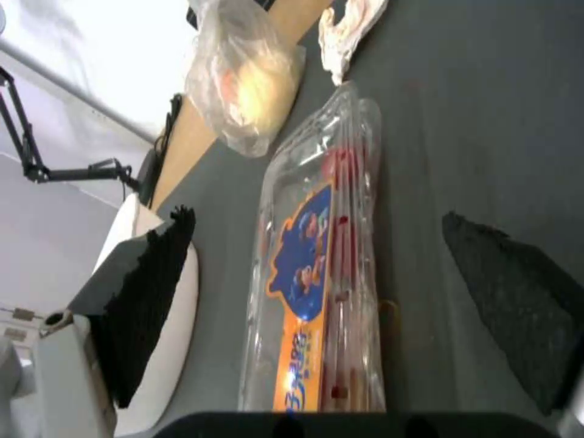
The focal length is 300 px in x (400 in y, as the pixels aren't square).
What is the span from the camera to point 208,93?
0.961 ft

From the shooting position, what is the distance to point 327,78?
0.27m

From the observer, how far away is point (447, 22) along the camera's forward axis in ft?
0.61

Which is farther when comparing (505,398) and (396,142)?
(396,142)

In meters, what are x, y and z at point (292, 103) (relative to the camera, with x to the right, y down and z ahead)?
(-0.001, -0.087, 0.292)

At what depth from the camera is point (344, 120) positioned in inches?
7.62

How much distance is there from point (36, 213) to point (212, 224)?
988mm

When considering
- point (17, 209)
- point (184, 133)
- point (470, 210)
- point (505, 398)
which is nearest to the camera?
point (505, 398)

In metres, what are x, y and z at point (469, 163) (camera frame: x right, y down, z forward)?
(0.091, -0.022, 0.151)

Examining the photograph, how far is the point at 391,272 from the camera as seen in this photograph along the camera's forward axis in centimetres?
16.8

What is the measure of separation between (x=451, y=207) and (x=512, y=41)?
0.07 m

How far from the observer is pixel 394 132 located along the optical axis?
0.19 m

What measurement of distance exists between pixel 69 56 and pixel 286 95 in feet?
2.50

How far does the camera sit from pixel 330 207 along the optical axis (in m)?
0.17

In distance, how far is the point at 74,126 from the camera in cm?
87.5

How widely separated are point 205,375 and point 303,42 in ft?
0.91

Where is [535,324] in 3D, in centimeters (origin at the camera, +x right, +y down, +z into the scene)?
(6.2, 2.0, 7.5)

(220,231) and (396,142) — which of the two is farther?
(220,231)

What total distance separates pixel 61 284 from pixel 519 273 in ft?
4.01

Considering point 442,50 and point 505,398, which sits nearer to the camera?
point 505,398

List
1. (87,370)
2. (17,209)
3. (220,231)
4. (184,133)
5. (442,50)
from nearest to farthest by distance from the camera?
(87,370), (442,50), (220,231), (184,133), (17,209)

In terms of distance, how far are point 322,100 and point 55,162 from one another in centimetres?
112.5

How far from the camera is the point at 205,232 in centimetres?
37.8
